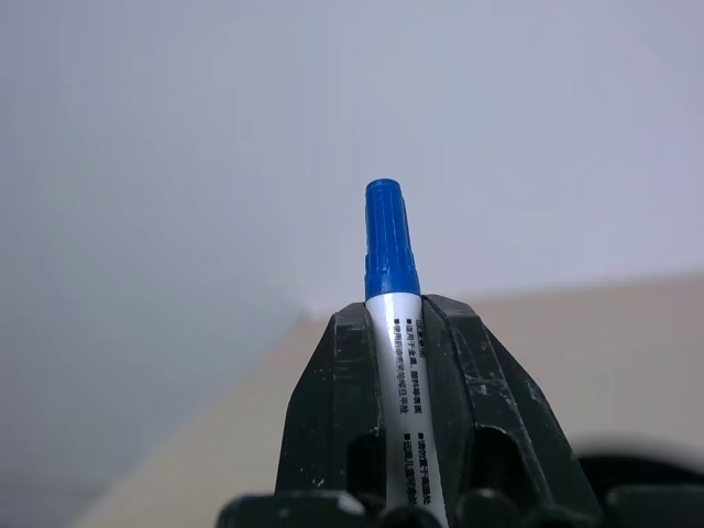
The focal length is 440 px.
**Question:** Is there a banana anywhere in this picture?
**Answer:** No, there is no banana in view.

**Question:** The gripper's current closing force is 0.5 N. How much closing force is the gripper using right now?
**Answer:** 0.5 N

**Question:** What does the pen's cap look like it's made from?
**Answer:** Plastic, by the look of it.

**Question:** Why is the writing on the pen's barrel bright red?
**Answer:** The writing on the barrel is actually black, not red.

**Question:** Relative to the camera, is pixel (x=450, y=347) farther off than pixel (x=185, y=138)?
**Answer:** No.

